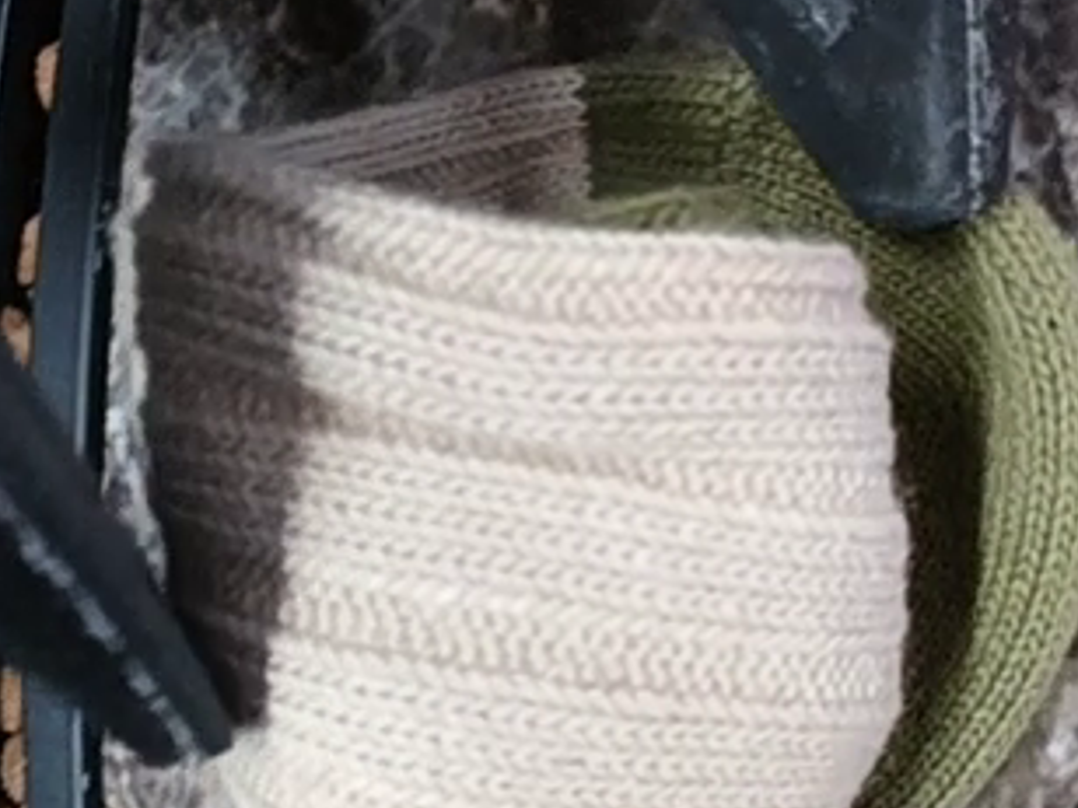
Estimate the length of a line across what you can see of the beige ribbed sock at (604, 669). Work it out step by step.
Actual size ≈ 4.1 cm
Opposite edges: (246, 731), (902, 619)
Size in pixels = √((902 − 246)² + (731 − 619)²) = 665 px
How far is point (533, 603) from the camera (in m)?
0.066
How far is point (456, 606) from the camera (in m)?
0.066
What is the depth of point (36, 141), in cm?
13.2
